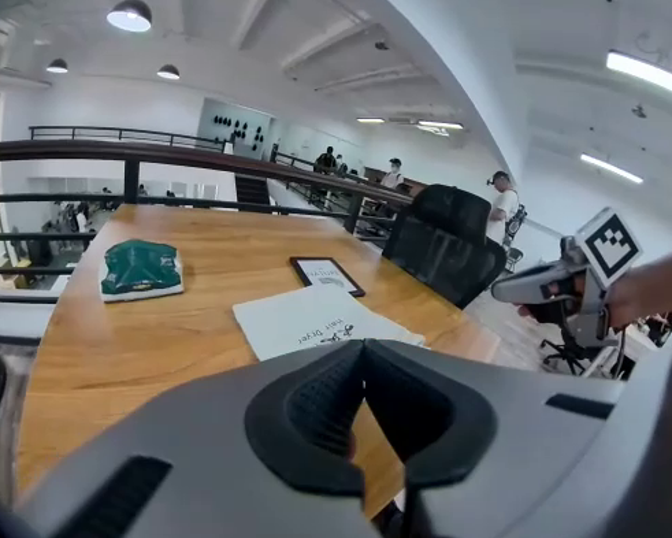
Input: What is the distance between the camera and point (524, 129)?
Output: Somewhere near 2.585 metres.
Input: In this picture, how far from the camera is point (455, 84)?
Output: It's about 1.191 metres away.
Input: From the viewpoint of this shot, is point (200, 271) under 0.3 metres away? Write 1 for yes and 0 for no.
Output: 0
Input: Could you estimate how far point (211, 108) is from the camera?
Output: I'd estimate 4.302 metres.
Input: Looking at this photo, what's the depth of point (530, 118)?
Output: 2.334 metres from the camera.
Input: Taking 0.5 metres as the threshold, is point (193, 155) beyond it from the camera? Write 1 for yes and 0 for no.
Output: 1
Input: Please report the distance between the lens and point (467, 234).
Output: The depth is 0.637 metres.
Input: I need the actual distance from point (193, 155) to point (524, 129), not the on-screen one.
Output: Looks like 5.363 metres.
